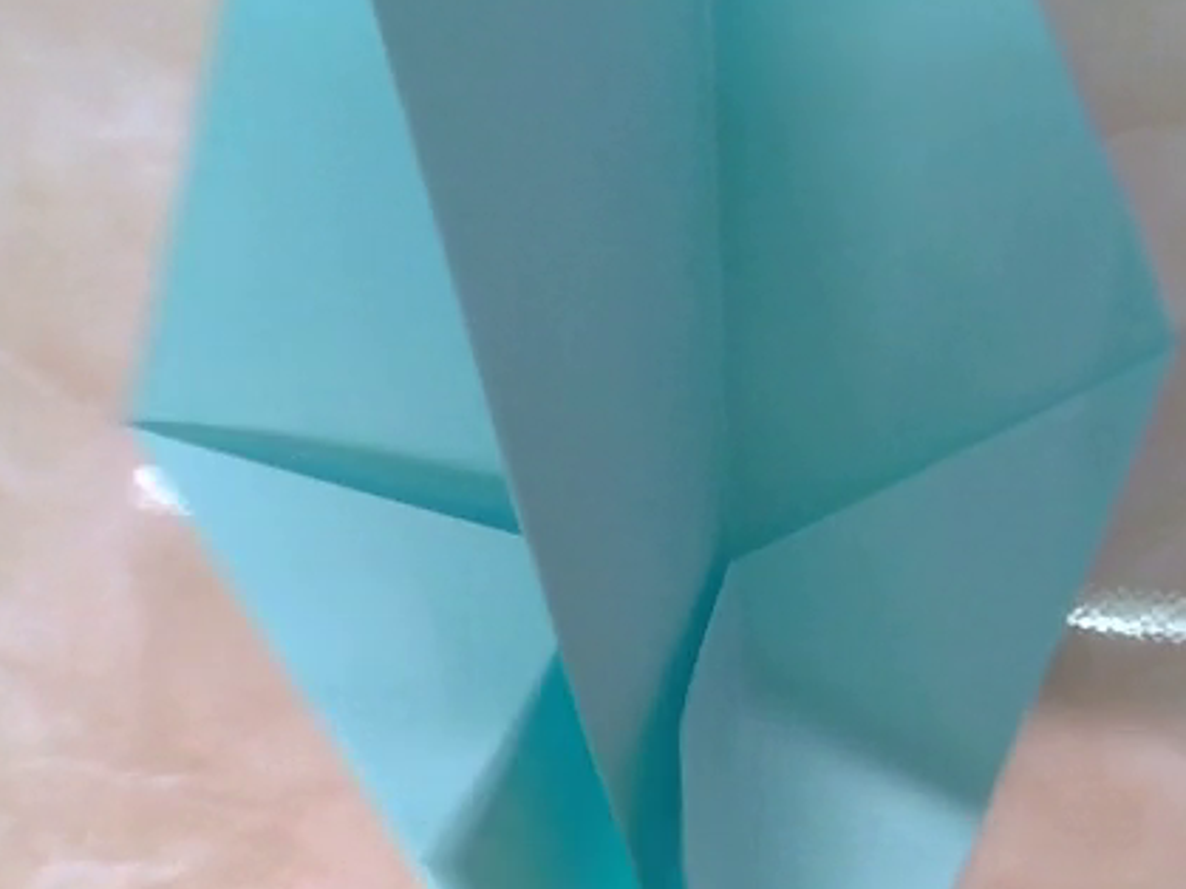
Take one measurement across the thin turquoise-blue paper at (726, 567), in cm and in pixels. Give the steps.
True size ≈ 11.1 cm
Opposite edges: (144, 441), (1054, 639)
Apparent size = √((1054 - 144)² + (639 - 441)²) = 931 px
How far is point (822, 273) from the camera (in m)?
0.121
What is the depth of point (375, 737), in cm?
13.7
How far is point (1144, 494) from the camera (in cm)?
12.2
